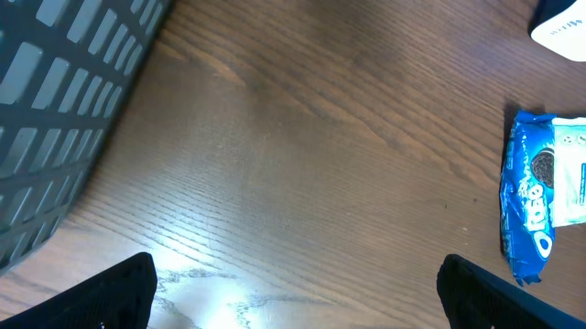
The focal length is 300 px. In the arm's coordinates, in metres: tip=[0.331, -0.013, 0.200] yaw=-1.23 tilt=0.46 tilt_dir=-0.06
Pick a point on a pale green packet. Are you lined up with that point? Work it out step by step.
Pale green packet: pixel (569, 127)
Going straight down, the gripper lands at: (254, 192)
Offset right in the picture: about 0.363 m
Offset up in the picture: about 0.073 m
Picture right, in the arm's axes = (cos(yaw), sin(yaw)) = (cos(-1.23), sin(-1.23)) = (0.334, -0.942)
Picture up, in the arm's axes = (-sin(yaw), cos(yaw)) = (0.942, 0.334)
Move = offset right * picture right + offset up * picture up = 0.363 * (0.334, -0.942) + 0.073 * (0.942, 0.334) = (0.190, -0.318) m
New position = tip + move = (0.331, -0.013) + (0.190, -0.318) = (0.521, -0.331) m
Length of the move = sqrt(0.190^2 + (-0.318)^2) = 0.370 m
Lined up (within 0.02 m)? 0.370 >= 0.02, so no
